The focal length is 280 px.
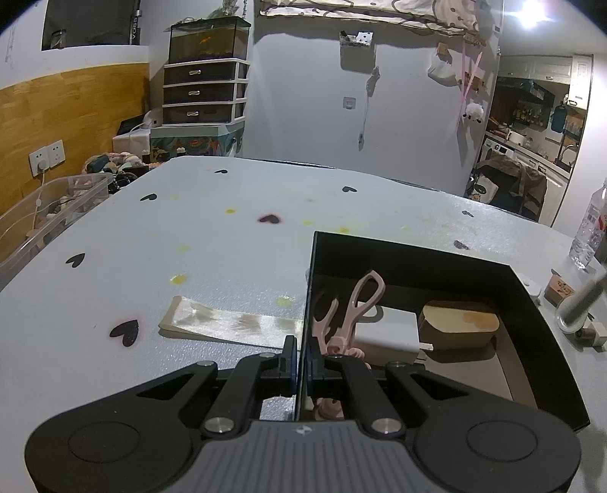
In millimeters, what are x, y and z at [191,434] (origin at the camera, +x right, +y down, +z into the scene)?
(-26, 37, 55)

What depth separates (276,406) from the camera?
0.565 feet

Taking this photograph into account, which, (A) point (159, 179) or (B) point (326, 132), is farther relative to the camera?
(B) point (326, 132)

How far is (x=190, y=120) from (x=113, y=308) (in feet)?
3.405

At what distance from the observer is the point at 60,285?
0.228 meters

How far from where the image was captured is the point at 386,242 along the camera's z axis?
8.70 inches

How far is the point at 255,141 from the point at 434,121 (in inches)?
32.95

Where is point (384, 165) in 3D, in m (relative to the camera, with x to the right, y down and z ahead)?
(0.376, -0.515, 1.207)

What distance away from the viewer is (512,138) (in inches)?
78.91

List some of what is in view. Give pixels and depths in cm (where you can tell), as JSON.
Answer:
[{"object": "wooden block", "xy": [459, 327], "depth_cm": 21.2}, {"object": "white charger", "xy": [390, 330], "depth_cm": 19.8}, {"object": "black box", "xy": [546, 327]}]

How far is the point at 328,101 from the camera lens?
1076mm

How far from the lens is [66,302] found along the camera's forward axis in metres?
0.211

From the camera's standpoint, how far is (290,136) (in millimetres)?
1189

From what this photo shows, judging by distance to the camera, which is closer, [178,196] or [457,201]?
[178,196]

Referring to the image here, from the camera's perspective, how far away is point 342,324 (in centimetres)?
20.2

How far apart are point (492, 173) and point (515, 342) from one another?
124.6 centimetres

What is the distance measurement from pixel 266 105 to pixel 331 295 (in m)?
1.200

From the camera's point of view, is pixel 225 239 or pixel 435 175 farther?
pixel 435 175
